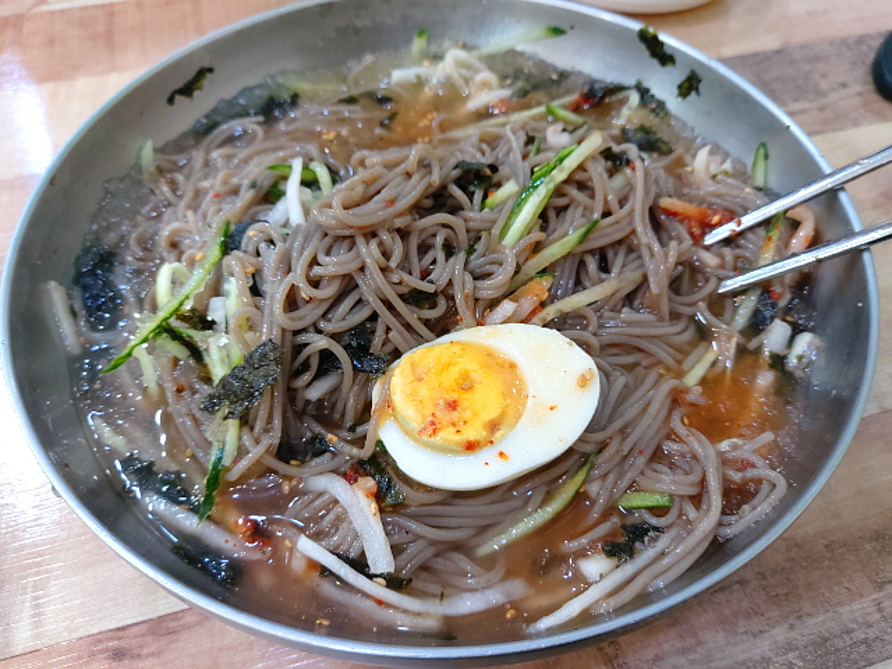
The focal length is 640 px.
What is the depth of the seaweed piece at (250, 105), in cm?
24.0
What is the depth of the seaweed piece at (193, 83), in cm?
23.6
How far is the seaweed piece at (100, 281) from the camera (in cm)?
19.3
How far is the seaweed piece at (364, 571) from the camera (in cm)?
14.3
